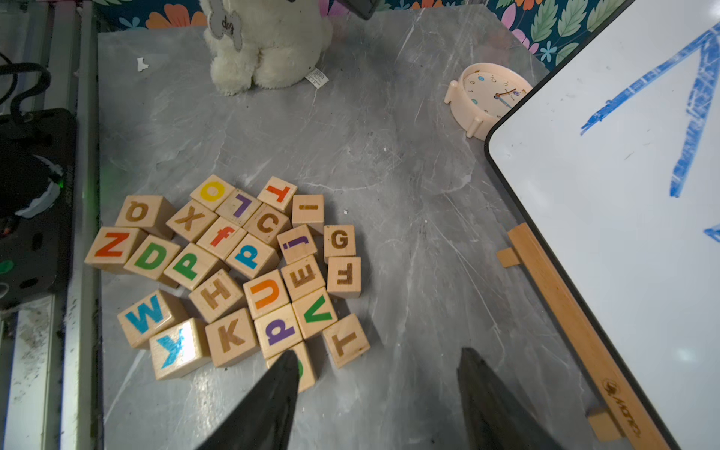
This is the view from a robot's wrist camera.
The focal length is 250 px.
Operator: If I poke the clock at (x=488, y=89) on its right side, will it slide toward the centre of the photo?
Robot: yes
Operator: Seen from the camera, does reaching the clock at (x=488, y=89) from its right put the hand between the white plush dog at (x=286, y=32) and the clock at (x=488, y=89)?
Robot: no
